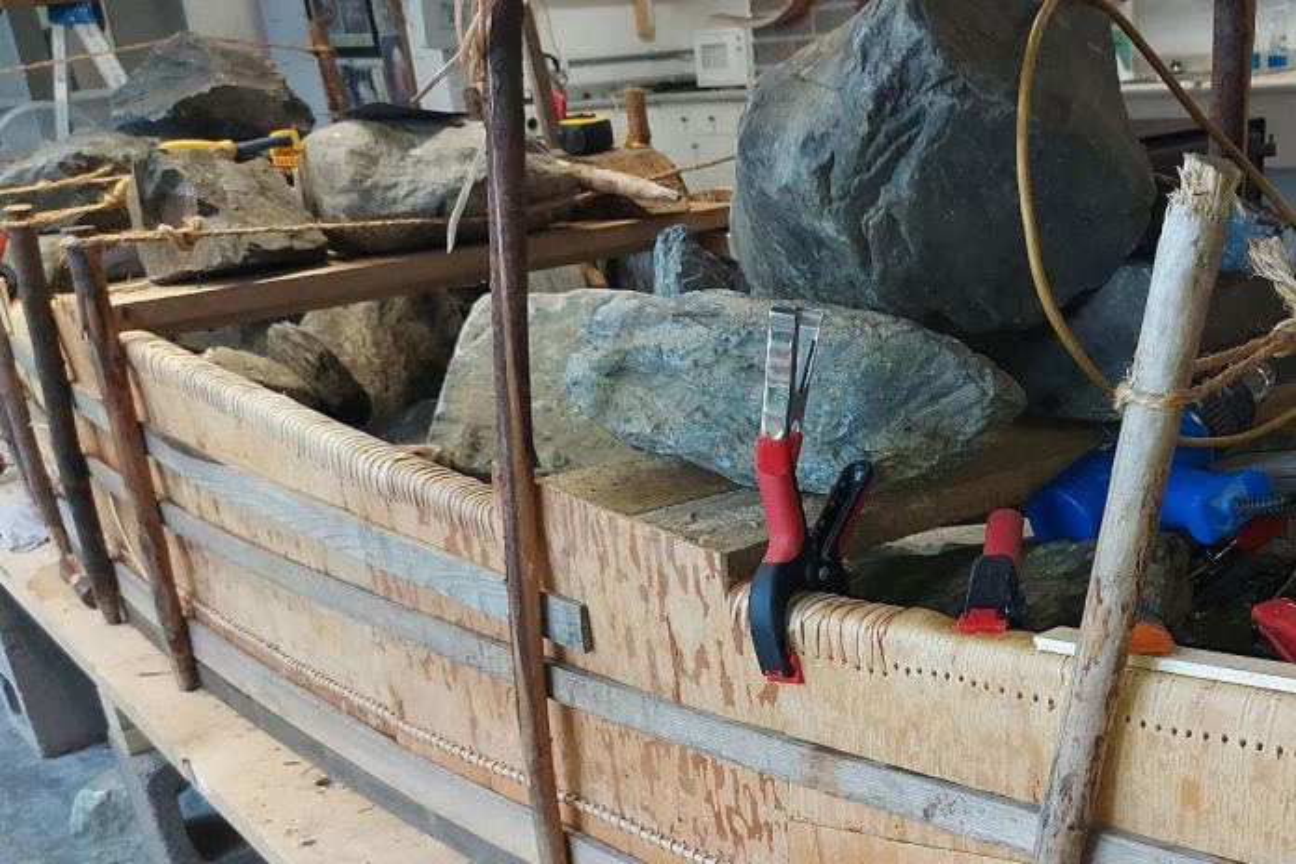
Q: The hand tool located at [786, 503] — how wide is it in reality in cm? Reply in plain English.
A: Somewhere near 6 cm.
Q: Need to know the nearer one: the hand tool located at [786, 503] or the wooden plank located at [382, 278]. Reply in plain English.
A: The hand tool is nearer the lens.
Q: How far is the wooden stick located at [133, 449] from me, looking through this camera in cm? Reply in plain English.
A: Depth: 183 cm.
Q: What's the real length of the gray rock located at [725, 373], longest dimension in cm? Reply in plain English.
A: 31 cm.
Q: If I drew a straight line from the wooden stick located at [133, 449] to the hand tool located at [786, 503], how long would it be in cm? Reply in plain English.
A: About 83 cm.
Q: what is distance of the gray rock located at [725, 373] to the camera
In cm, please. Reply in plain English.
A: Close to 132 cm.
Q: In the real world, how long is the wooden stick located at [133, 449] in cm? Reply in plain English.
A: close to 42 cm
